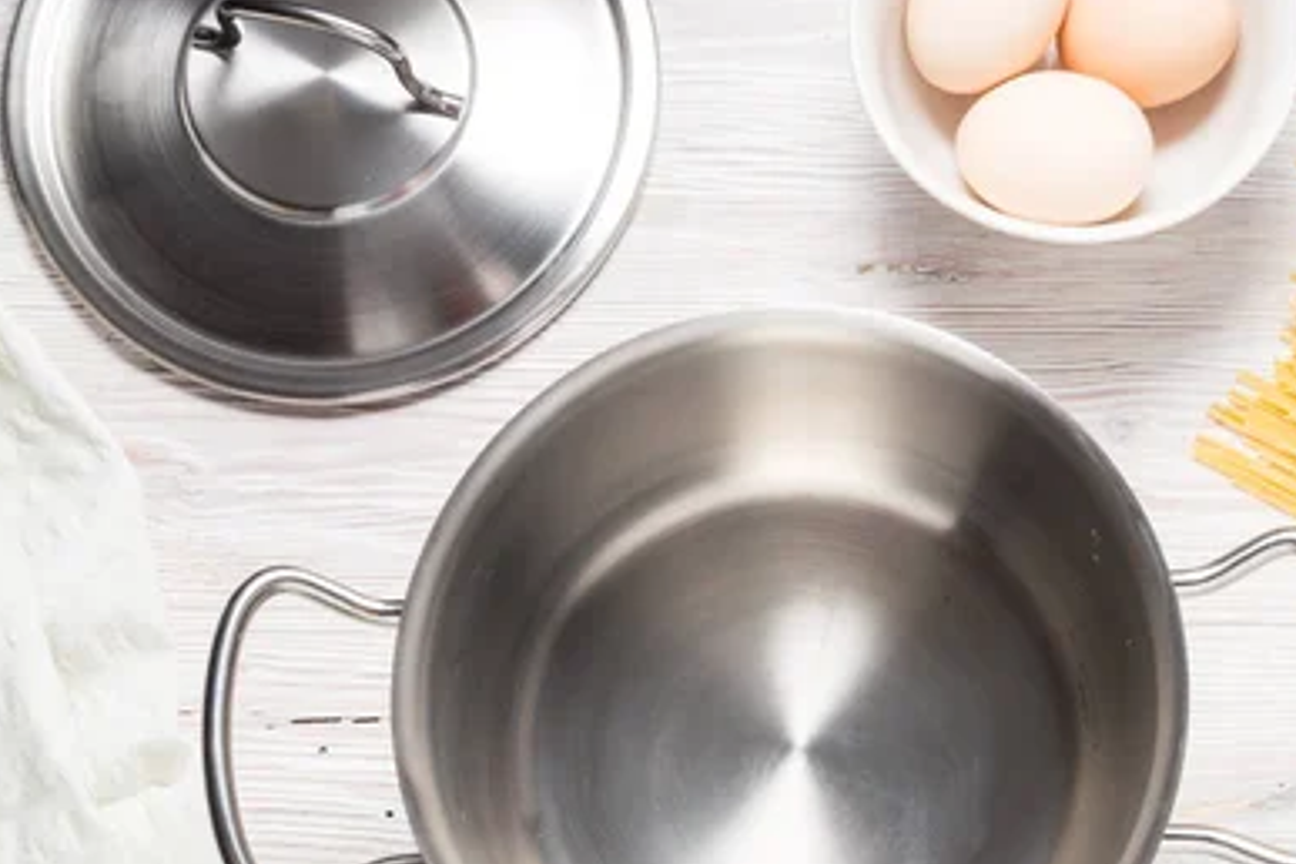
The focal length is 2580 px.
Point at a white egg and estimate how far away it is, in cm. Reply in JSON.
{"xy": [1056, 149], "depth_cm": 70.5}
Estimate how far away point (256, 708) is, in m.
0.737
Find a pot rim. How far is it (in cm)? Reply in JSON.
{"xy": [537, 426], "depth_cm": 67.3}
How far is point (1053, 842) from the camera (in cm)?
71.8
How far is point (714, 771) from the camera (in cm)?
73.9
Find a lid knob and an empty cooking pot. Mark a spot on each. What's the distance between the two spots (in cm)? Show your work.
Lid knob: at (333, 28), depth ~ 71.5 cm
Empty cooking pot: at (788, 704), depth ~ 74.4 cm
Difference in the image plane ~ 22.7 cm
Depth difference = 74.4 - 71.5 = 2.9 cm
Total distance = sqrt(difference in the image plane**2 + depth difference**2) = sqrt(22.7**2 + 2.9**2) = 22.9 cm
